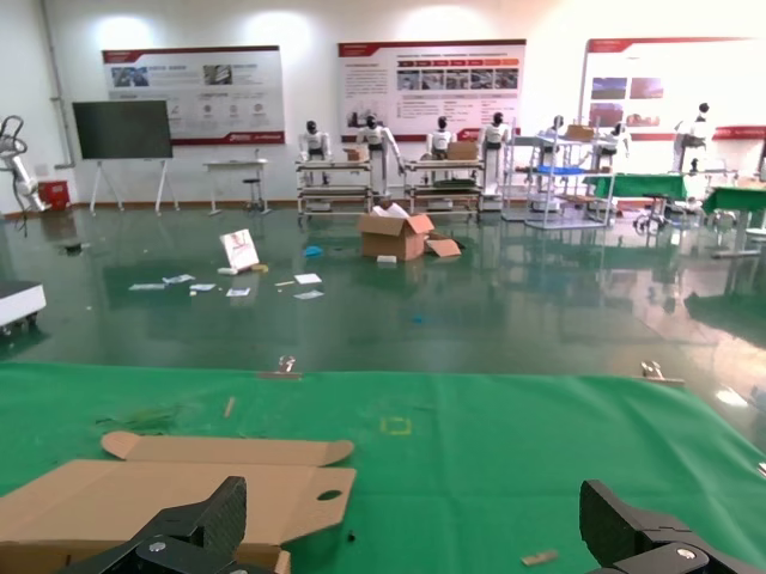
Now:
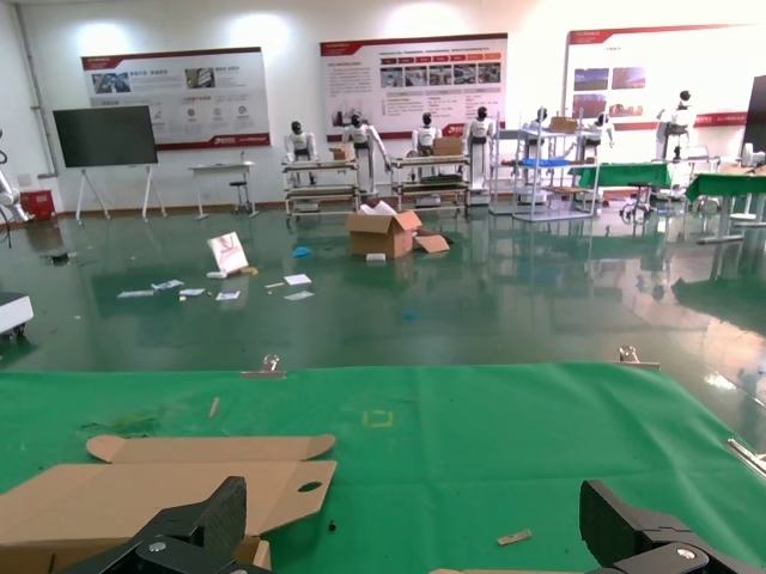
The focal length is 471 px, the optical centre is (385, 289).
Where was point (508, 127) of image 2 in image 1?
[523, 133]
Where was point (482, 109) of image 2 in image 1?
[498, 115]
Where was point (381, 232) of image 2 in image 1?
[393, 234]
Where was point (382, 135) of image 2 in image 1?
[396, 137]
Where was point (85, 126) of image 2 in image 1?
[103, 118]
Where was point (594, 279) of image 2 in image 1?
[605, 289]
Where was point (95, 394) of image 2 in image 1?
[109, 388]
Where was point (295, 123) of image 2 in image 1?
[310, 123]
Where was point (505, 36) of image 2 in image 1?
[524, 42]
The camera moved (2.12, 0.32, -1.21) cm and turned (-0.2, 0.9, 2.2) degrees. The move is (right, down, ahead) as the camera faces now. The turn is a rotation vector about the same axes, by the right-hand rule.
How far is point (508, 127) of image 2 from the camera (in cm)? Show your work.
Same point in image 1: (523, 133)
Lens distortion: small
Corrected for the turn = (523, 133) rotated by (0.2, -0.9, -2.2) degrees = (509, 127)
Parallax in x = 509 − 508 = 1 px, too small to triangulate
Depth by eye ≈ 674.4 cm
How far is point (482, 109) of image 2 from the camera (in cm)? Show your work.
Same point in image 1: (498, 115)
Lens distortion: small
Corrected for the turn = (498, 115) rotated by (0.2, -0.9, -2.2) degrees = (484, 110)
Parallax in x = 484 − 482 = 2 px, too small to triangulate
Depth by eye ≈ 658.1 cm
